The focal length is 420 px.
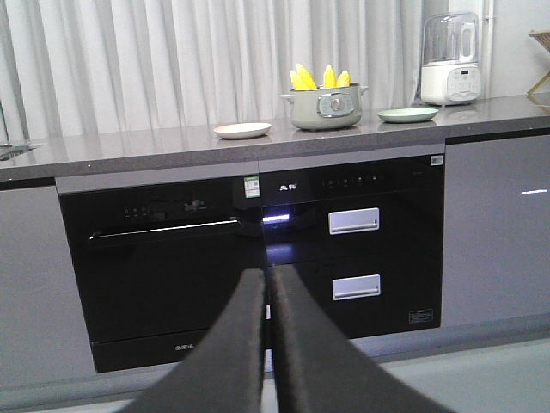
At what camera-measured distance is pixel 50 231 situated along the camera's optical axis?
1.285 metres

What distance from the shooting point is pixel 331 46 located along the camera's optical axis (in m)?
1.812

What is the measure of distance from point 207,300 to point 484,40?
1.586 metres

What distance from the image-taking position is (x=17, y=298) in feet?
4.371

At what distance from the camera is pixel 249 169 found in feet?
4.200

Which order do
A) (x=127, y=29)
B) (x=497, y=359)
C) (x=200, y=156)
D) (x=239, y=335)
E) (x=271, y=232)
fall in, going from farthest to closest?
(x=127, y=29), (x=497, y=359), (x=271, y=232), (x=200, y=156), (x=239, y=335)

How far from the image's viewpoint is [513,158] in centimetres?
135.2

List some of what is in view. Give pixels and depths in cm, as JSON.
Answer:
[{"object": "green plate", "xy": [407, 114], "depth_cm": 147.3}, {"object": "pale green pot", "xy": [327, 108], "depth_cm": 133.4}, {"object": "white appliance", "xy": [449, 61], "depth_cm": 171.3}, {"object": "cream plate", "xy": [241, 130], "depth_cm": 148.6}]

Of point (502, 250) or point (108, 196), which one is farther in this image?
point (502, 250)

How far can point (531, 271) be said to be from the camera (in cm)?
147.6

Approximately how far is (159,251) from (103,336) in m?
0.346

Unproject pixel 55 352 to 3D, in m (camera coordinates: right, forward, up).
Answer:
(-0.680, 1.391, -0.533)

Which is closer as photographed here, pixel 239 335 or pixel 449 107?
pixel 239 335

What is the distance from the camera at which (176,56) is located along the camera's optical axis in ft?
5.820

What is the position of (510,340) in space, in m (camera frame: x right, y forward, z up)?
(0.888, 1.552, -0.552)

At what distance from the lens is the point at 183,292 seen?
1358mm

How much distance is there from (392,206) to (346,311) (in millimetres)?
390

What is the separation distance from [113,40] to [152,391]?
1896mm
